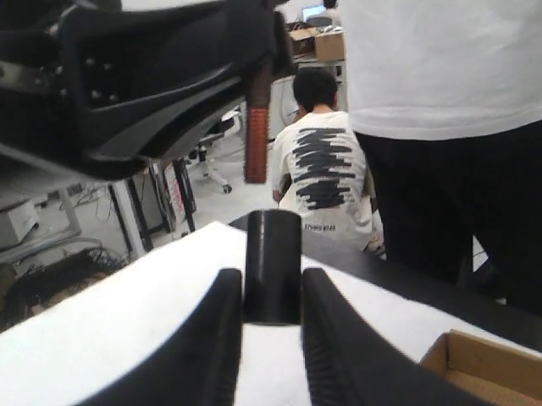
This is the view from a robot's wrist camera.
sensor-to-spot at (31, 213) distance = 2929 mm
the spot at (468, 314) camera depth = 469 mm
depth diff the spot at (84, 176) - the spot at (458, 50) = -315 mm
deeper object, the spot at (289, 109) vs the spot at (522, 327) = the spot at (289, 109)
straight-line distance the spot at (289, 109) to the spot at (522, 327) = 3384 mm
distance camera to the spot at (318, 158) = 1585 mm
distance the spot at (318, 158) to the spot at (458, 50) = 1107 mm
